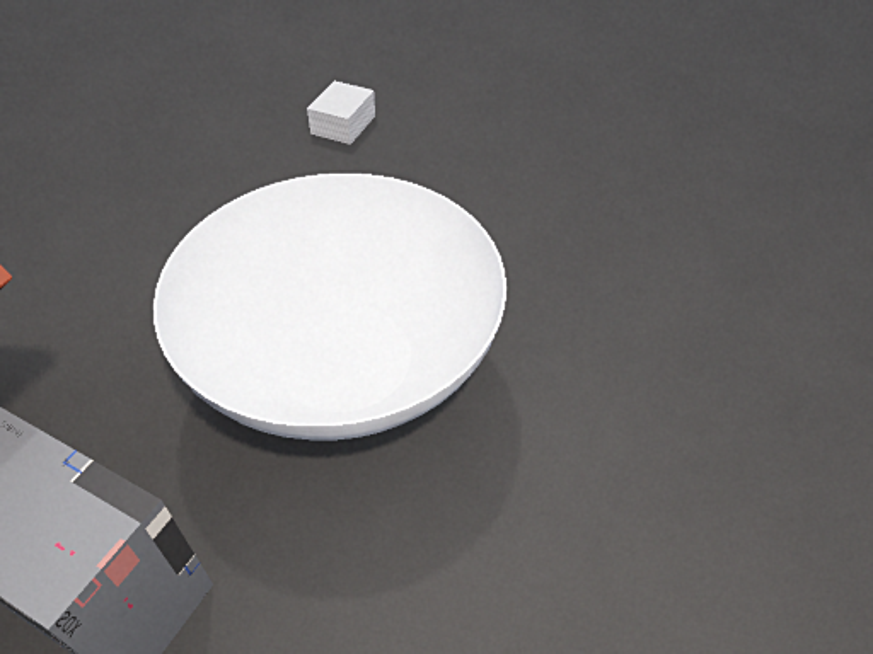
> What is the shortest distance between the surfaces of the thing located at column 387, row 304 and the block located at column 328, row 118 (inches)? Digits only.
4.1
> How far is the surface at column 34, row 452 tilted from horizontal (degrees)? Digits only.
0
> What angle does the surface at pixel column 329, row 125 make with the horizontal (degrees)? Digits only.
90
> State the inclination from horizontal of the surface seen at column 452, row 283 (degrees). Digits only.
49
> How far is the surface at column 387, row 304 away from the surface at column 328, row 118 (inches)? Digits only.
5.9
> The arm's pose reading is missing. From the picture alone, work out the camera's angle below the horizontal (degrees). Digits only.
49
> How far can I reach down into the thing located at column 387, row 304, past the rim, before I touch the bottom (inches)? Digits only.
2.0
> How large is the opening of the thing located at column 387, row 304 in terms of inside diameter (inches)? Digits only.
5.4
